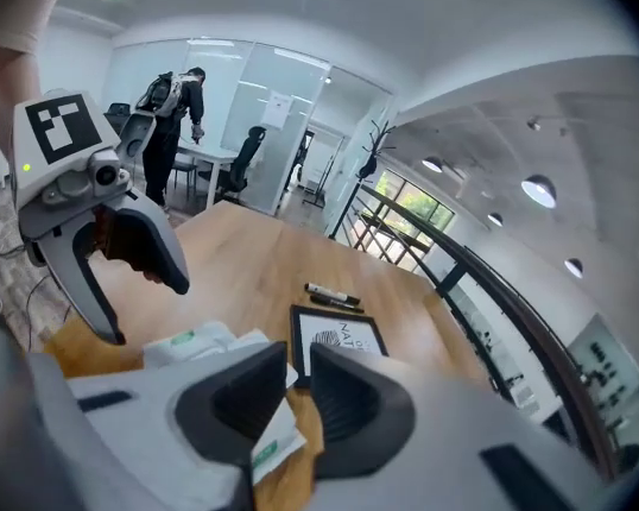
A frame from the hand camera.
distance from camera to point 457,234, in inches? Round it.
The camera is 241 inches from point 457,234.
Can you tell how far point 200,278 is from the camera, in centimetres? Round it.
Approximately 31 centimetres.
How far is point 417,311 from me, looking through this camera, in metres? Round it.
Point 417,311 sits about 0.54 metres away.
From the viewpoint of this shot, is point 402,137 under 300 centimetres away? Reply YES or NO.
NO
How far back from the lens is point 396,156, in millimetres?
It's about 4656 millimetres away.
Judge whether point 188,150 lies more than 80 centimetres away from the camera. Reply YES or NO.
YES
